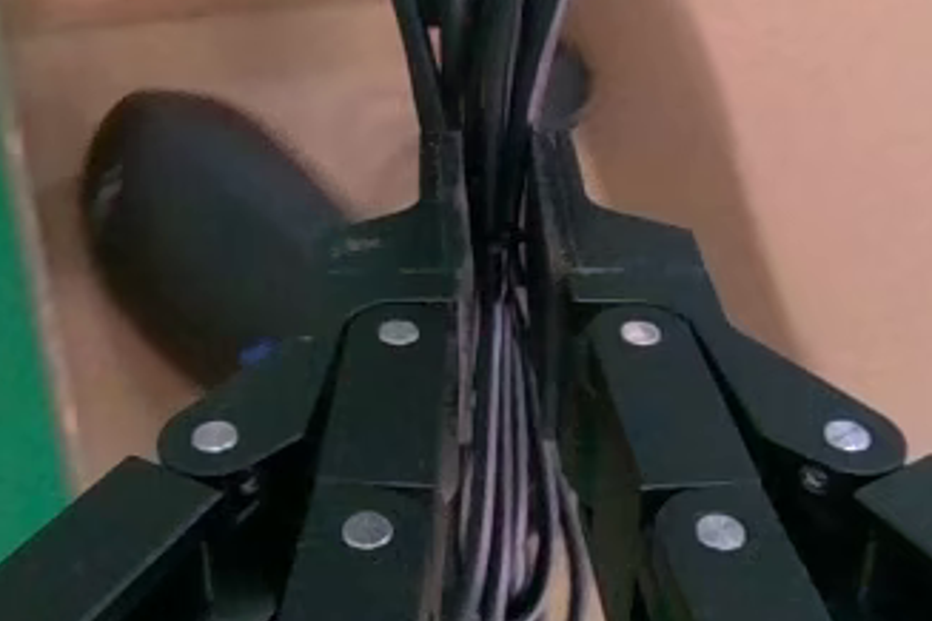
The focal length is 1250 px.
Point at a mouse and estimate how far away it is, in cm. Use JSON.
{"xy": [198, 226], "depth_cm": 30.1}
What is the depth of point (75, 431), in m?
0.298
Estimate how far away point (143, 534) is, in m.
0.089
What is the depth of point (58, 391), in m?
0.300
